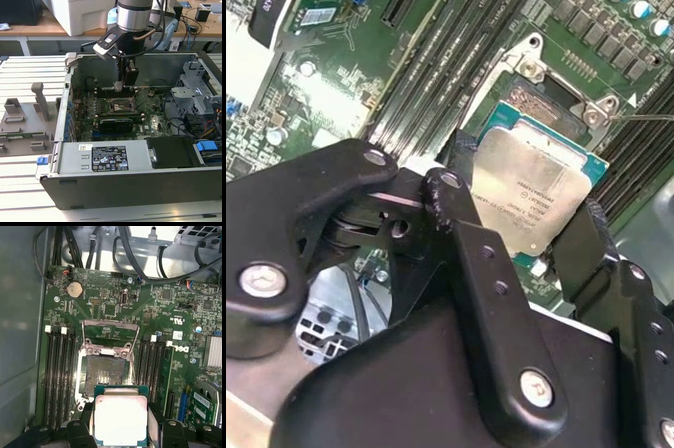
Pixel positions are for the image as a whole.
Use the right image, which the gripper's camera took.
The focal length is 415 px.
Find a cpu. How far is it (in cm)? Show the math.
Pixel: (533, 185)
Edges: (473, 154), (571, 215)
Span in the image = sqrt((571 - 473)**2 + (215 - 154)**2) = 115 px
Real span ~ 4.3 cm
Distance from the camera = focal length * real span / span in the image = 415 * 4.3 / 115 = 15.5 cm
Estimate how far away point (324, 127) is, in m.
0.24
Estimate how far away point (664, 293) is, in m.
0.22
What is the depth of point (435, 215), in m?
0.10
